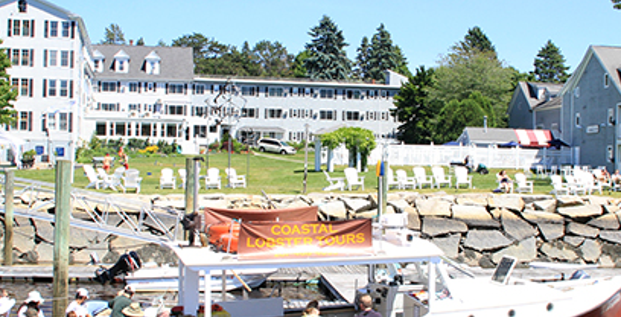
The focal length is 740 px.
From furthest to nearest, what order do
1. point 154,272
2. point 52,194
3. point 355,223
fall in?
point 52,194, point 154,272, point 355,223

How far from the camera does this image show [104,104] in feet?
222

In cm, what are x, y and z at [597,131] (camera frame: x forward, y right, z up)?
(4548, 1795, 167)

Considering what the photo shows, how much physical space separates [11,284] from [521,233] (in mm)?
16532

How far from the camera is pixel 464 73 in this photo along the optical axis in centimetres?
7051

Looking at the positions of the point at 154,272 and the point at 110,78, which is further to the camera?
the point at 110,78

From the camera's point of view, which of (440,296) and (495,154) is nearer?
(440,296)

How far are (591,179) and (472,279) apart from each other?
2082 centimetres

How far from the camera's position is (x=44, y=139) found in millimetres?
52901

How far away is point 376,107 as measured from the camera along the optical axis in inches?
2949

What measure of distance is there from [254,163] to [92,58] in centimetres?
2955

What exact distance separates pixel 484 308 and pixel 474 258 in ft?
48.4

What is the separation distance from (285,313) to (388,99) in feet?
208

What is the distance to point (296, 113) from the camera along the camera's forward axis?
7366cm

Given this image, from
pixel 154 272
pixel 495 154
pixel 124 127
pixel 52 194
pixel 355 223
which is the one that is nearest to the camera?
pixel 355 223

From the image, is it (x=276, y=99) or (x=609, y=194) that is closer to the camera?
(x=609, y=194)

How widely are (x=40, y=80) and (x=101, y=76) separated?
13579 mm

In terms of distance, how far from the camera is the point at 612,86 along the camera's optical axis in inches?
1734

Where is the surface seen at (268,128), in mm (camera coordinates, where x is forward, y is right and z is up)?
(70770, -3924, 2805)

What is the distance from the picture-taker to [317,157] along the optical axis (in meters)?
38.8

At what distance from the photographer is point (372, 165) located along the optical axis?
44.4 m

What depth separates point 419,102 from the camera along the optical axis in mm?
66098

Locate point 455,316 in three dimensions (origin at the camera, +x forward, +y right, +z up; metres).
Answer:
(10.72, 2.13, -2.31)
